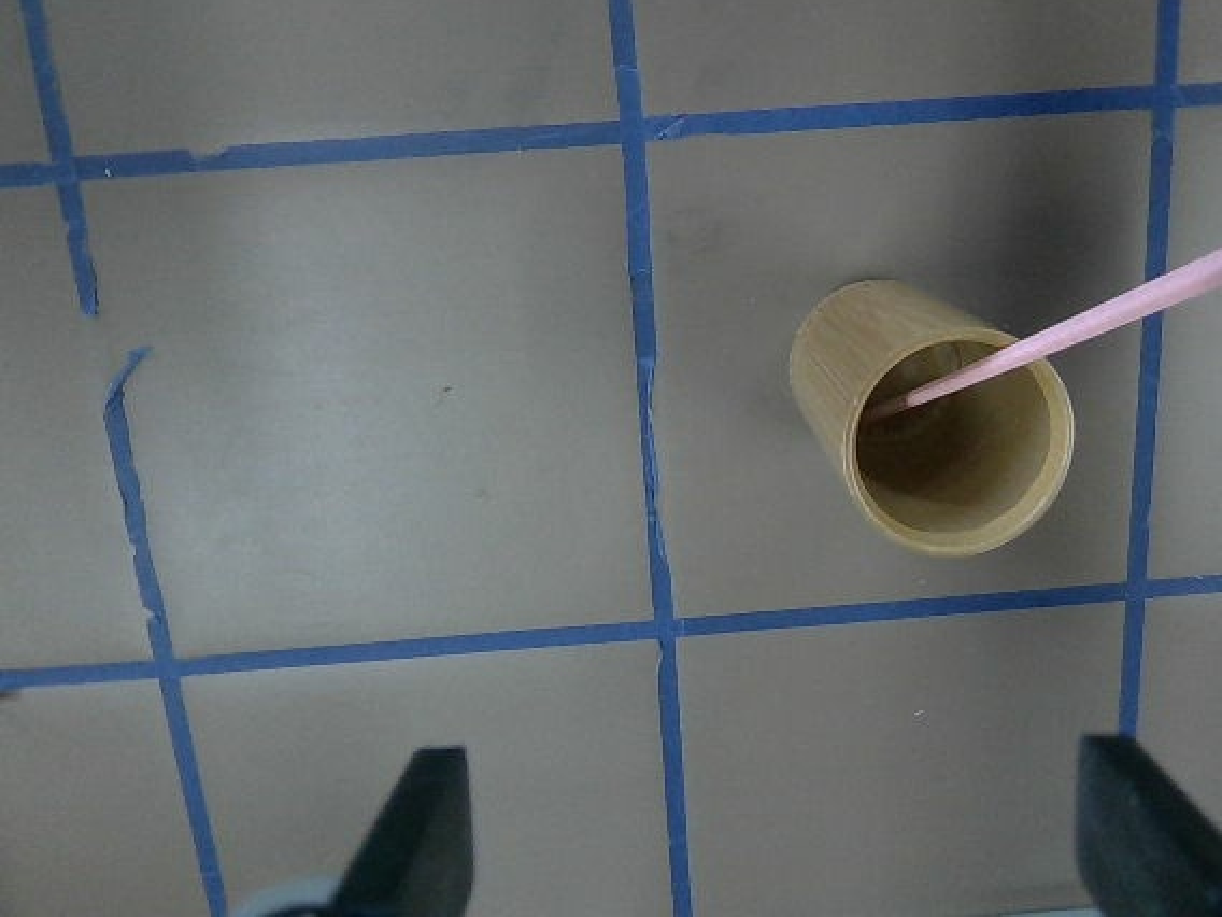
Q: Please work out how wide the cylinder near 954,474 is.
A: Around 0.079 m across.
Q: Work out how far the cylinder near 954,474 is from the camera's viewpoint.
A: 0.410 m from the camera.
